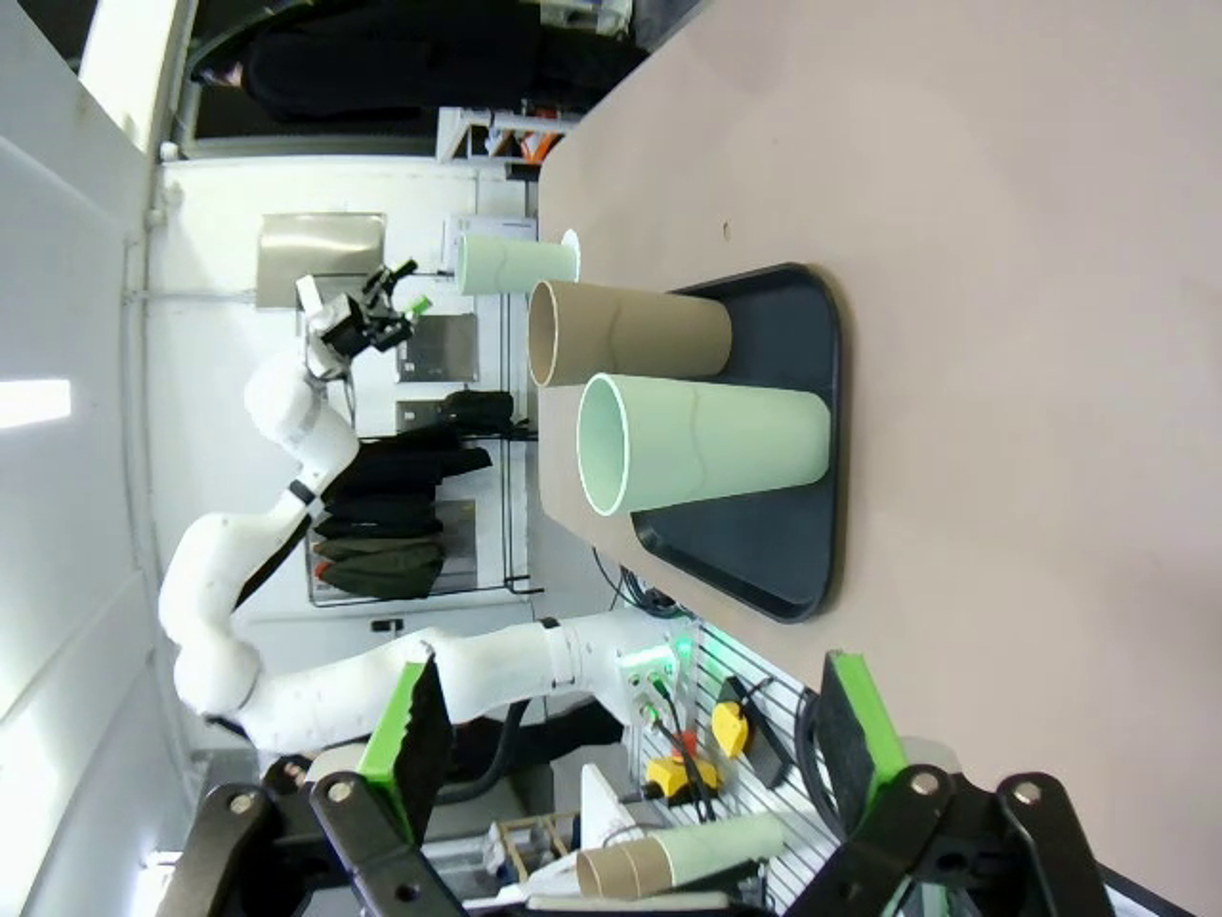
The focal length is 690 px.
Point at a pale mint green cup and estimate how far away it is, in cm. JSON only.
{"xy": [659, 440], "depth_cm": 39.2}
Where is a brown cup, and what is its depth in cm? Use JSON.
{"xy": [587, 329], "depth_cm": 50.7}
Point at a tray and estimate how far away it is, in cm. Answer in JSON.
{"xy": [766, 549], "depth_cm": 54.1}
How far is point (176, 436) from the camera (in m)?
3.563
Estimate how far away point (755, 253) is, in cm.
53.1
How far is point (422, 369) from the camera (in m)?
4.155
